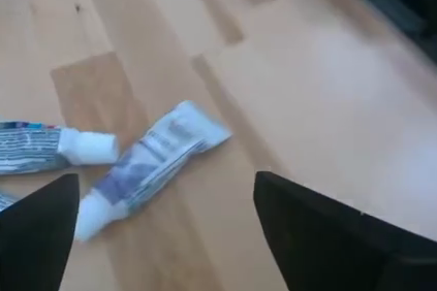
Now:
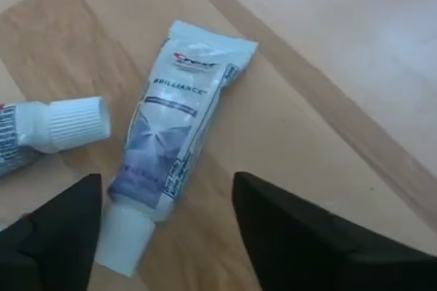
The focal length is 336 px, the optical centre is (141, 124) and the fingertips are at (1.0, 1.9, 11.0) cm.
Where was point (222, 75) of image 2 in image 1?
[194, 145]
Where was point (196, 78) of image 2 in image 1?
[176, 140]
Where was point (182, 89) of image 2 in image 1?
[163, 143]
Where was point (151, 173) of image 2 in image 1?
[120, 184]
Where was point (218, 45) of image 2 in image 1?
[201, 125]
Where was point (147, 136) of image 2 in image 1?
[127, 163]
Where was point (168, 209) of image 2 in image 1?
[123, 212]
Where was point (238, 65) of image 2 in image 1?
[209, 142]
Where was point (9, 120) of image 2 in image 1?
[56, 136]
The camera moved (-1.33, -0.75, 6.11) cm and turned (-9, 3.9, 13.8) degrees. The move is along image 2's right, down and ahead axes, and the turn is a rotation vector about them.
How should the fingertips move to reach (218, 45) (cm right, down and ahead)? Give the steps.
Match in image 1: (201, 125)
Lens distortion: small
Without the rotation = (201, 125) rotated by (9, -3.9, -13.8) degrees = (171, 61)
Disparity in x = 171 - 218 = -47 px
Pixels from centre = 171 - 141 = 30 px
Depth = (focal length * move right - pixels from centre * move ahead) / disparity = (336 * (-1.33) - 30 * 6.11) / (-47) = (-446.88 - 183.3) / (-47) = -630.18 / (-47) = 13.4 cm
Right of the camera = (x - centre x) * depth / focal length = (218 - 141) * 13.4 / 336 = 3.1 cm
Down from the camera = (y - centre y) * depth / focal length = (45 - 124) * 13.4 / 336 = -3.2 cm
From the fingertips = (right, down, depth) - fingertips = (3.1, -3.2, 13.4) - (1.0, 1.9, 11.0) = (2.1, -5.1, 2.4) cm
Would closing now pinch that exact spot? no
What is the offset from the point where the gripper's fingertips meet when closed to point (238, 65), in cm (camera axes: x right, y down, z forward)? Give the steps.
Match in image 1: (209, 142)
Lens distortion: small
Without the rotation = (209, 142) rotated by (9, -3.9, -13.8) degrees = (182, 76)
Disparity in x = 182 - 238 = -56 px
Pixels from centre = 182 - 141 = 41 px
Depth = (focal length * move right - pixels from centre * move ahead) / disparity = (336 * (-1.33) - 41 * 6.11) / (-56) = (-446.88 - 250.51) / (-56) = -697.39 / (-56) = 12.5 cm
Right of the camera = (x - centre x) * depth / focal length = (238 - 141) * 12.5 / 336 = 3.6 cm
Down from the camera = (y - centre y) * depth / focal length = (65 - 124) * 12.5 / 336 = -2.2 cm
From the fingertips = (right, down, depth) - fingertips = (3.6, -2.2, 12.5) - (1.0, 1.9, 11.0) = (2.6, -4.1, 1.5) cm
Would closing now pinch that exact spot? no
